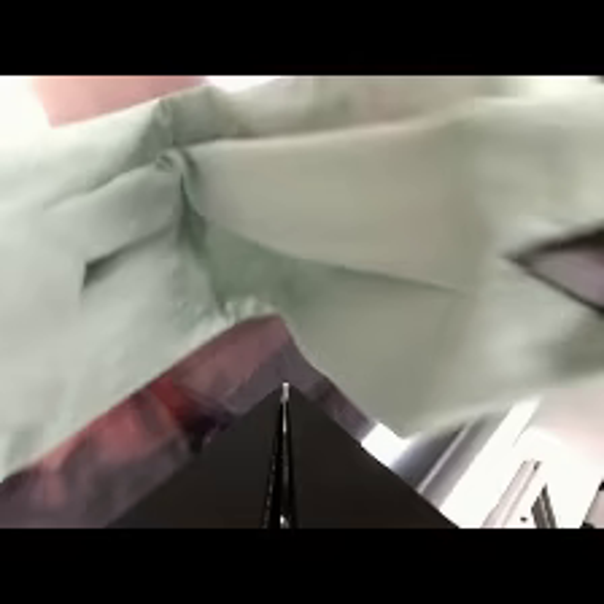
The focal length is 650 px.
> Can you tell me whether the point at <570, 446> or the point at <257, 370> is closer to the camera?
the point at <257, 370>
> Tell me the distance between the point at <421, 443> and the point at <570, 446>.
about 15.1 inches
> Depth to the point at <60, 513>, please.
about 15.1 inches
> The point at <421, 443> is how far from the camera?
about 26.8 inches
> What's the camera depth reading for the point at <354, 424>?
about 23.0 inches
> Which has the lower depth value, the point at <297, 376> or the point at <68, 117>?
the point at <68, 117>
